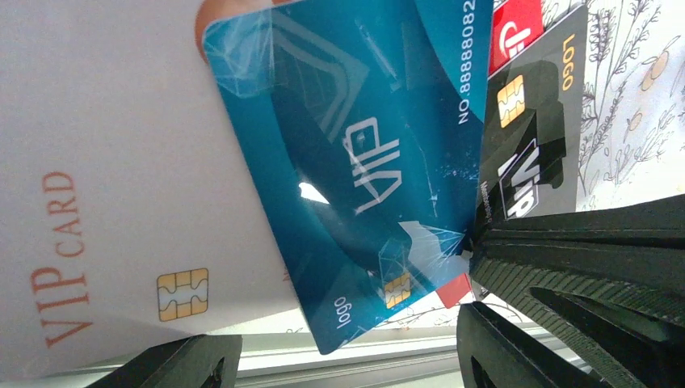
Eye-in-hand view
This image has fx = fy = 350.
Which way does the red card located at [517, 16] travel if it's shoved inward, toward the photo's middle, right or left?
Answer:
left
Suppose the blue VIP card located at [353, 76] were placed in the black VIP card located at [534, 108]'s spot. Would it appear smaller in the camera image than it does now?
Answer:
yes
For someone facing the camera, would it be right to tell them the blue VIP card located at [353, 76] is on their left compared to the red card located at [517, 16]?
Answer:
no
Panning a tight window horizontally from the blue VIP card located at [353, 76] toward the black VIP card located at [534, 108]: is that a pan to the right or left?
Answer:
right
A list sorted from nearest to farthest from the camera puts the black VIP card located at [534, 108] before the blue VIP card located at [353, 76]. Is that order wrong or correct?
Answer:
wrong
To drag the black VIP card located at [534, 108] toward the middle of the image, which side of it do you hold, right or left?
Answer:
left
